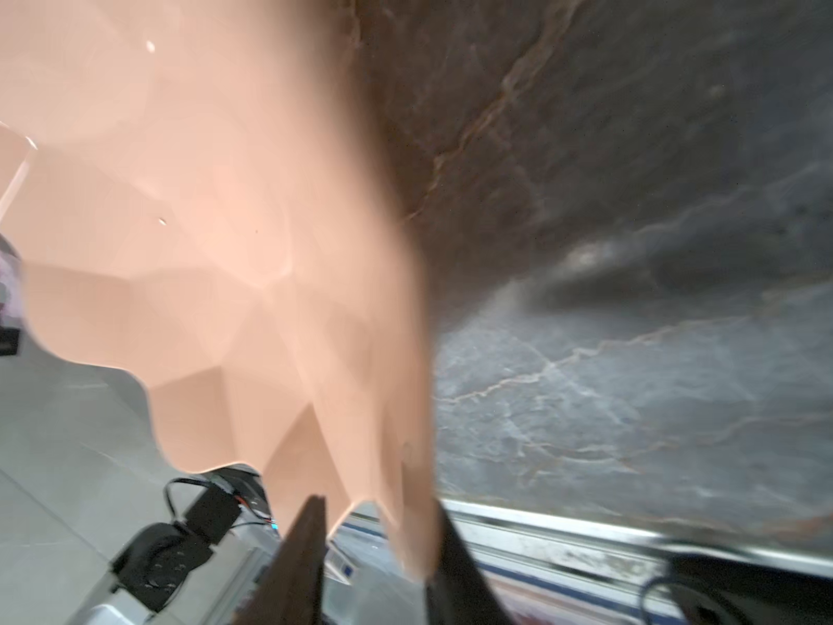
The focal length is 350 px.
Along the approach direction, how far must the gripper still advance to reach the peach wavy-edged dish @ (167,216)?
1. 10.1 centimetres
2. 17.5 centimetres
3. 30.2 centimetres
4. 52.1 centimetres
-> 1
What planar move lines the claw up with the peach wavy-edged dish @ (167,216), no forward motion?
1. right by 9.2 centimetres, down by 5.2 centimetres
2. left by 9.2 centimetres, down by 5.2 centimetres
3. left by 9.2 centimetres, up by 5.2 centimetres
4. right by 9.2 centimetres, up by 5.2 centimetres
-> 3
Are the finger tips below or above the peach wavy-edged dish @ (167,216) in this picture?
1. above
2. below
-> 2
